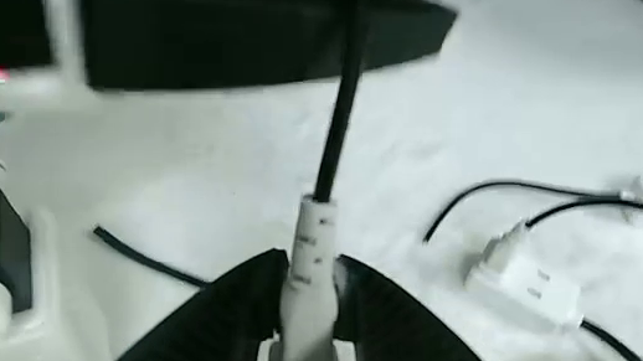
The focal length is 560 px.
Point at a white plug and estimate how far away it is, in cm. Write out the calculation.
Location: (509, 282)
Opposite edges: (486, 248), (559, 329)
Size in the image = √((559 − 486)² + (329 − 248)²) = 109 px
Physical size ≈ 5.0 cm
Distance = focal length × physical size / size in the image = 560 × 5.0 / 109 = 25.7 cm
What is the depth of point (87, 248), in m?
0.290
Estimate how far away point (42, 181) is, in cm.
31.5
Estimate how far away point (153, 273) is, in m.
0.283
